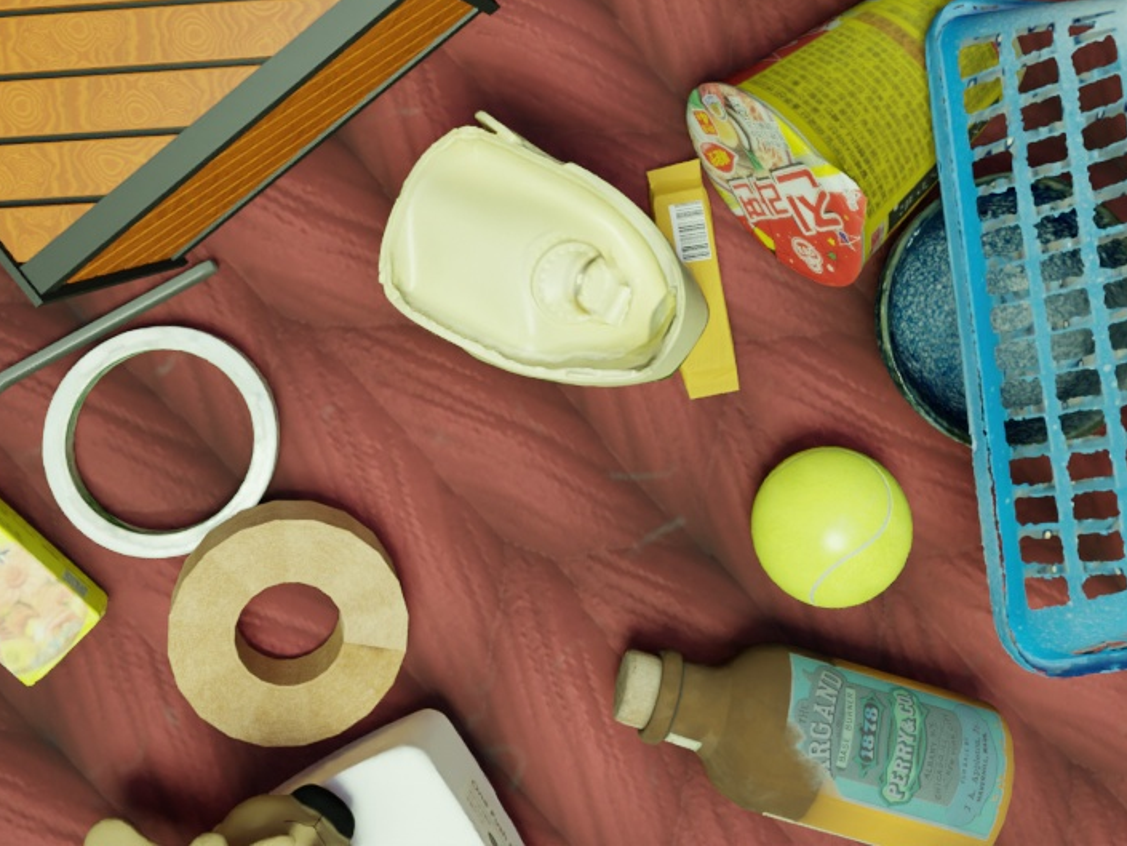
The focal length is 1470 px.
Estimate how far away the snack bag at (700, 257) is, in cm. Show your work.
Endpoints: (674, 164), (712, 396)
Actual size: about 10.0 cm
Apparent size = sqrt((712 - 674)^2 + (396 - 164)^2) = 235 px
Distance from the camera = focal length * actual size / apparent size = 1470 * 10.0 / 235 = 62.6 cm
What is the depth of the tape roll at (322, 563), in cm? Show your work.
Endpoints: (287, 500), (287, 746)
Actual size: about 9.9 cm
Apparent size = 746 - 500 = 246 px
Distance from the camera = focal length * actual size / apparent size = 1470 * 9.9 / 246 = 59.2 cm
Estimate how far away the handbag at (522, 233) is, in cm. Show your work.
Endpoints: (401, 186), (691, 351)
Actual size: about 12.8 cm
Apparent size = sqrt((691 - 401)^2 + (351 - 186)^2) = 334 px
Distance from the camera = focal length * actual size / apparent size = 1470 * 12.8 / 334 = 56.3 cm
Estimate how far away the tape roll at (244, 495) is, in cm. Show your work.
Endpoints: (41, 442), (279, 442)
Actual size: about 9.8 cm
Apparent size = 279 - 41 = 238 px
Distance from the camera = focal length * actual size / apparent size = 1470 * 9.8 / 238 = 60.5 cm
